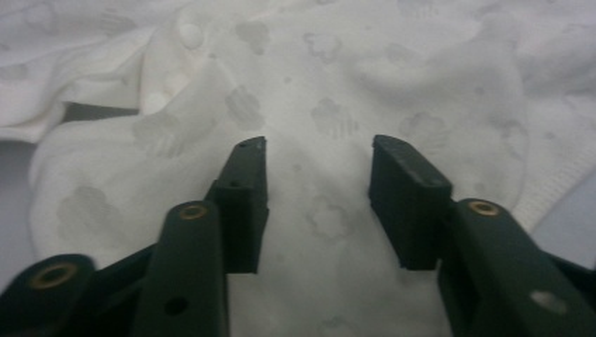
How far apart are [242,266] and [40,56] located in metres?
0.137

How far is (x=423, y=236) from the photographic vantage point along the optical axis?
72 mm

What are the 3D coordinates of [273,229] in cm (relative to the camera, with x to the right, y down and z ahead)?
(-0.8, 2.1, 10.4)

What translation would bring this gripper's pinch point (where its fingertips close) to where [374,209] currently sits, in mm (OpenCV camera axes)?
(15, 7, -16)

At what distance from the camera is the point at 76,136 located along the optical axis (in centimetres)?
9.0

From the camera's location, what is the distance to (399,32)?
11.9cm

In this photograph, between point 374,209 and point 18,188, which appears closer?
point 374,209

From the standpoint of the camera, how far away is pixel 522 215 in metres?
0.097

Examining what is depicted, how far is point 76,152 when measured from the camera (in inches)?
3.35

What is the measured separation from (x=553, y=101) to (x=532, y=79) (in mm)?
12

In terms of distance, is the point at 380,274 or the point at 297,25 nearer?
the point at 380,274

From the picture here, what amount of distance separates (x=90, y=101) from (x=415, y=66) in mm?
113

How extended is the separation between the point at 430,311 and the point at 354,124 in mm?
65

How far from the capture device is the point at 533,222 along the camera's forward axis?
9.7 cm

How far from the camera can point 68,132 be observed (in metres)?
0.090

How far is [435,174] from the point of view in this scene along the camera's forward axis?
7.2cm

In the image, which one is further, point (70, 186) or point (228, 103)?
point (228, 103)

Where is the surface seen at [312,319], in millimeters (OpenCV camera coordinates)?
(5, 47, 94)

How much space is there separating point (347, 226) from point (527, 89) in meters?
0.081

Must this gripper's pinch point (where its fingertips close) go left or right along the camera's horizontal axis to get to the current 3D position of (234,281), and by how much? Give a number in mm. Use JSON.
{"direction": "left", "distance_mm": 29}

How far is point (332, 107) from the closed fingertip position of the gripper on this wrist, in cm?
3.0

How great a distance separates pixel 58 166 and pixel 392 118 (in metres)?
0.104

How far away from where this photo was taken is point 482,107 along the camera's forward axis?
4.01 inches

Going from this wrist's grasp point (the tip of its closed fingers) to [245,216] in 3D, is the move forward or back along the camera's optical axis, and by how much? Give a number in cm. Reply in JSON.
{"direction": "back", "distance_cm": 4.0}

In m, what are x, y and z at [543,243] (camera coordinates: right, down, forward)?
(0.077, 0.024, 0.095)
